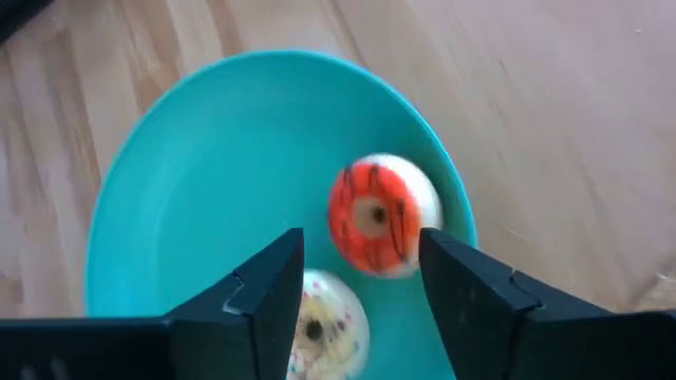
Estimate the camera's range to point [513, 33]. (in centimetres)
14.7

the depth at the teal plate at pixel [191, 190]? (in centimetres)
18.9

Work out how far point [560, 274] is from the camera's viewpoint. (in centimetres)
13.0

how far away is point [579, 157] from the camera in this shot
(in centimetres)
13.3

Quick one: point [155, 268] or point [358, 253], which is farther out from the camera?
point [155, 268]

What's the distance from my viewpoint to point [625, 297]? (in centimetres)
12.2

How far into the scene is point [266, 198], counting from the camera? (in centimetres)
17.5

